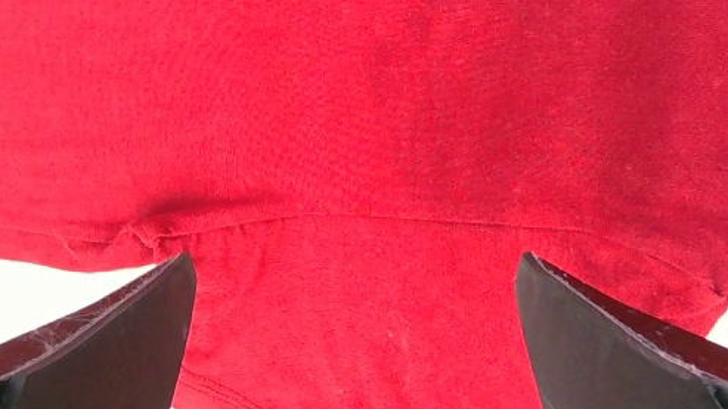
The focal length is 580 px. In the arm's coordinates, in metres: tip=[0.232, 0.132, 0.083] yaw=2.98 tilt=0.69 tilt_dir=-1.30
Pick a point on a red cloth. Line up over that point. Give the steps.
Red cloth: at (355, 71)
Where the gripper would land: (416, 201)
Gap right in the picture ≈ -0.023 m
Gap up in the picture ≈ 0.047 m
Picture right, in the arm's axes = (cos(yaw), sin(yaw)) = (cos(2.98), sin(2.98)) = (-0.987, 0.161)
Picture up, in the arm's axes = (-sin(yaw), cos(yaw)) = (-0.161, -0.987)
Move = gap right * picture right + gap up * picture up = -0.023 * (-0.987, 0.161) + 0.047 * (-0.161, -0.987) = (0.015, -0.050) m
New position = tip + move = (0.232, 0.132) + (0.015, -0.050) = (0.247, 0.082) m
Length of the move = sqrt(0.015^2 + (-0.050)^2) = 0.052 m
Lined up before moving (within 0.02 m)? 0.052 >= 0.02, so no
